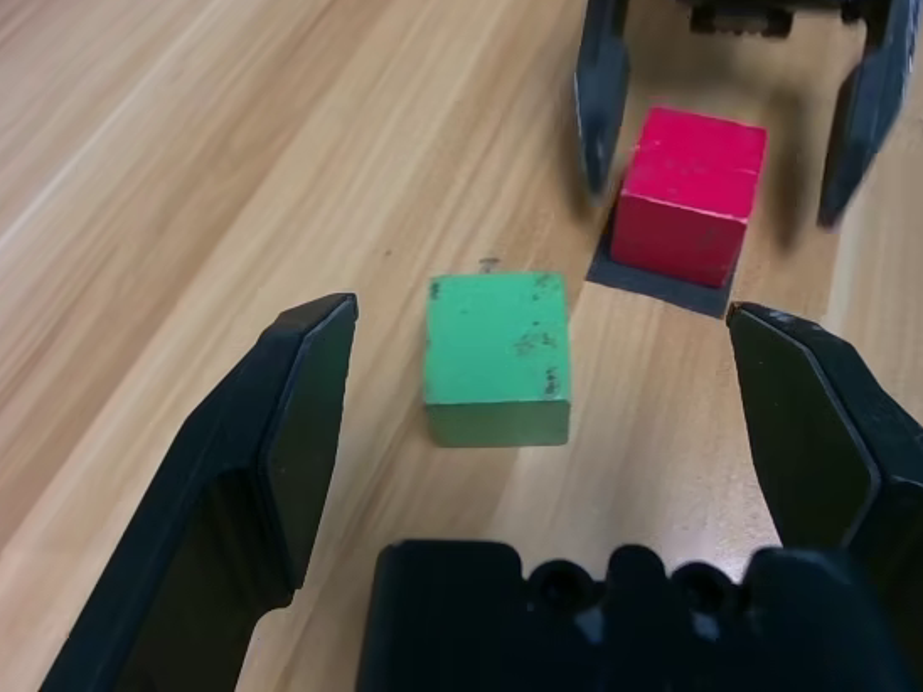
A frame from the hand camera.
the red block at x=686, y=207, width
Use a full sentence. The red block at x=686, y=207 is approximately 39 mm in width.
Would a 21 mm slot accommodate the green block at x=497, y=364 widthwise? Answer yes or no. no
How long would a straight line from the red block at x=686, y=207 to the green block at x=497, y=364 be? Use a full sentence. The actual distance between the red block at x=686, y=207 and the green block at x=497, y=364 is close to 77 mm.
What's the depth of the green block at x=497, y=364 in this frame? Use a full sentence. The green block at x=497, y=364 sits 179 mm from the camera.
